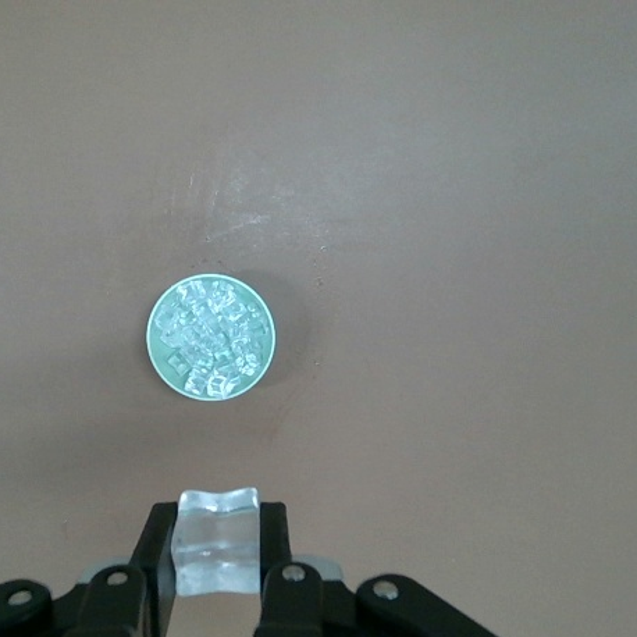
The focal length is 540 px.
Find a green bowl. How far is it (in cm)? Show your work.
Position in the image: (159, 351)
Endpoints: (146, 337), (274, 337)
Span in pixels = 274 - 146 = 128 px
Physical span ≈ 13.4 cm
Distance from the camera = focal length × physical span / span in pixels = 540 × 13.4 / 128 = 56.5 cm
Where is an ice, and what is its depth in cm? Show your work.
Position in the image: (214, 548)
Endpoints: (215, 493), (215, 591)
Span in pixels = 591 - 493 = 98 px
Physical span ≈ 2.6 cm
Distance from the camera = focal length × physical span / span in pixels = 540 × 2.6 / 98 = 14.3 cm
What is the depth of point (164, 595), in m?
0.131
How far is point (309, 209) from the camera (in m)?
0.594
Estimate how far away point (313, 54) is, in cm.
56.9
